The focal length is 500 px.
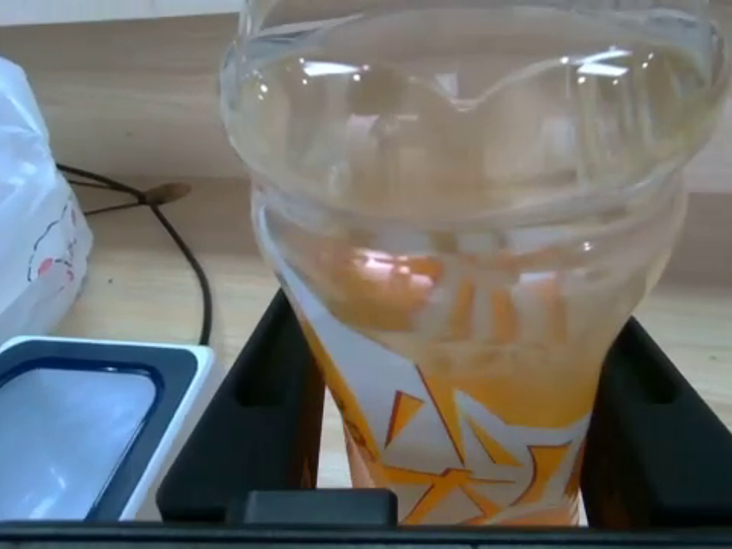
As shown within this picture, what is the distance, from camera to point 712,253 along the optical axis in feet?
1.000

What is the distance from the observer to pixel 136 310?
34.1 centimetres

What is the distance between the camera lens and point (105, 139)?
1.715 feet

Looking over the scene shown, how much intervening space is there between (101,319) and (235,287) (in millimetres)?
87

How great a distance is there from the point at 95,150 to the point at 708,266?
0.562m

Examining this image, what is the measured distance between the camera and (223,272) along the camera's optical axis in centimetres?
36.7

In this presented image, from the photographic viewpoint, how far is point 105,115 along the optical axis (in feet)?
1.656

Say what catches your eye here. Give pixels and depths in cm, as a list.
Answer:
- scanner (52, 415): 18.2 cm

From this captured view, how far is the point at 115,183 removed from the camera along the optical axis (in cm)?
49.5

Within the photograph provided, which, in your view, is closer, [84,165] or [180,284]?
[180,284]

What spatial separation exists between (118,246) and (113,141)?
0.530 ft

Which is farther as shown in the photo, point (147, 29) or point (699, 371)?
point (147, 29)

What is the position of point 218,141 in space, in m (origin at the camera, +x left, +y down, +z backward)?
(0.139, -0.127, -0.484)

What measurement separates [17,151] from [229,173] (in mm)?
224

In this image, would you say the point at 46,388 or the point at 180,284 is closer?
the point at 46,388

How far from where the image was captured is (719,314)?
264 millimetres

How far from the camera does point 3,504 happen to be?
160 millimetres

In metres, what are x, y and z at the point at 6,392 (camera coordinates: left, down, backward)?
(0.132, 0.044, -0.192)
